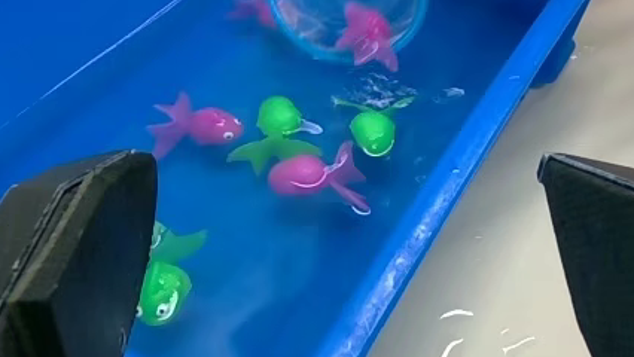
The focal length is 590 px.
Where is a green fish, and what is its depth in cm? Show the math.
Pixel: (372, 127)
Edges: (372, 109), (372, 156)
Size in pixels = 156 - 109 = 47 px
True size ≈ 1.9 cm
Distance = focal length × true size / size in pixels = 590 × 1.9 / 47 = 23.9 cm
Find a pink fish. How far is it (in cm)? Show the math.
Pixel: (210, 127)
Edges: (149, 130), (226, 113)
Size in pixels = √((226 - 149)² + (130 - 113)²) = 79 px
True size ≈ 3.3 cm
Distance = focal length × true size / size in pixels = 590 × 3.3 / 79 = 24.6 cm
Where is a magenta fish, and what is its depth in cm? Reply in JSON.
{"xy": [366, 37], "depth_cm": 26.7}
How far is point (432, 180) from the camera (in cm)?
16.4
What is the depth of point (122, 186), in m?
0.078
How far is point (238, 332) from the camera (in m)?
0.197
